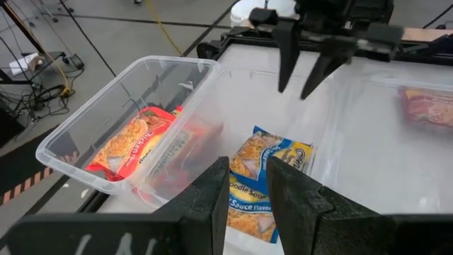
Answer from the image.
Relative to my gripper, is the blue-yellow packet at column 265, row 145 on the left or the right? Answer in JSON. Answer: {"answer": "right"}
